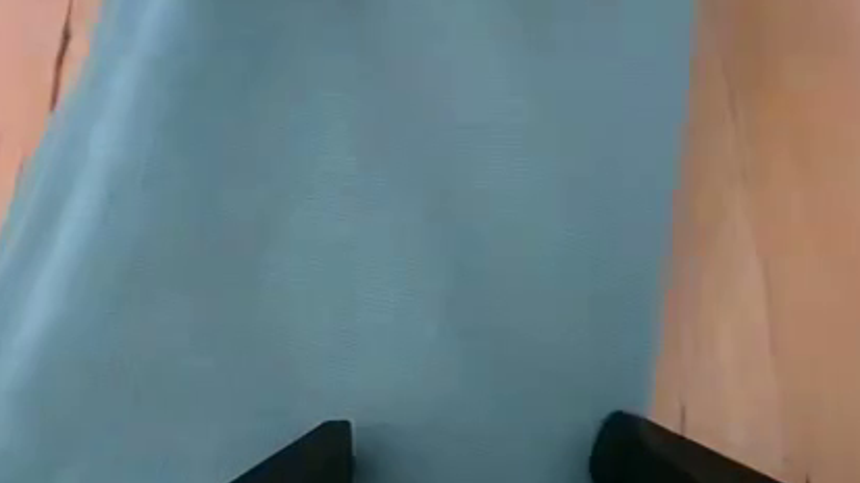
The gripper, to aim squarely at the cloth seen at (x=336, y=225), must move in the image up.
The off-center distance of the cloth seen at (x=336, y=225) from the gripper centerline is 3 centimeters left.
